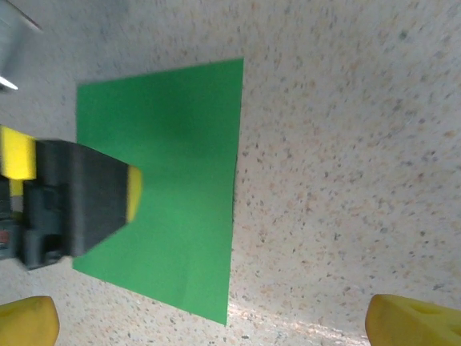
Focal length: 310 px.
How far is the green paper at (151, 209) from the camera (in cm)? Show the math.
Real size: about 19.2 cm
Edge pixels: (146, 295), (161, 73)
Size in the image = sqrt((161 - 146)^2 + (295 - 73)^2) = 223 px
Depth = focal length * real size / size in the image = 310 * 19.2 / 223 = 26.7 cm
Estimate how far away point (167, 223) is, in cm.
26.2
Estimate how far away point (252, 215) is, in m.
0.218
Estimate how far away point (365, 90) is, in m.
0.177
